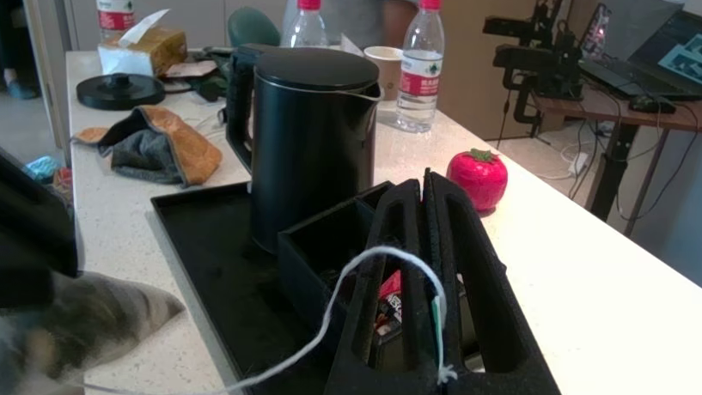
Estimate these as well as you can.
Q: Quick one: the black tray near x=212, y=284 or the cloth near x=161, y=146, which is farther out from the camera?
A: the cloth
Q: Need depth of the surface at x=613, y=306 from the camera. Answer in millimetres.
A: 528 mm
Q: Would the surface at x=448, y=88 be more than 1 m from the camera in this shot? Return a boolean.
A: true
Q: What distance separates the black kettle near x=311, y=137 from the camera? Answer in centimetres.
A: 51.1 cm
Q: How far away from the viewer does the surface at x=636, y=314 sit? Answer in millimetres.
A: 518 mm
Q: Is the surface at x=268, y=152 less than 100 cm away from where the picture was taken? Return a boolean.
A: true
